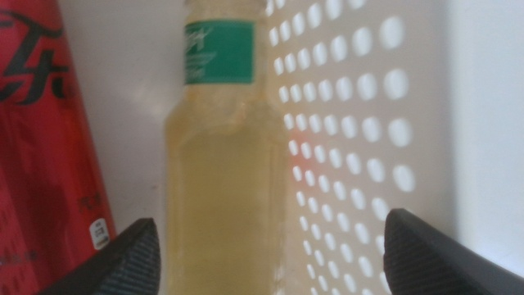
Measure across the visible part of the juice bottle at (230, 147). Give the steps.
True span ~ 5.1 cm
Opposite edges: (166, 147), (286, 147)
Apparent span = 286 - 166 = 120 px
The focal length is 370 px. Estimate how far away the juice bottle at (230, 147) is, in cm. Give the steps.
Depth = focal length * true span / apparent span = 370 * 5.1 / 120 = 15.7 cm
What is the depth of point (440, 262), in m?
0.087
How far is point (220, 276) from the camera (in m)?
0.150
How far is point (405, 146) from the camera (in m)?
0.128
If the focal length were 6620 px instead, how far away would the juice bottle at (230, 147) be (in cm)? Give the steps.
Depth = focal length * true span / apparent span = 6620 * 5.1 / 120 = 281.4 cm
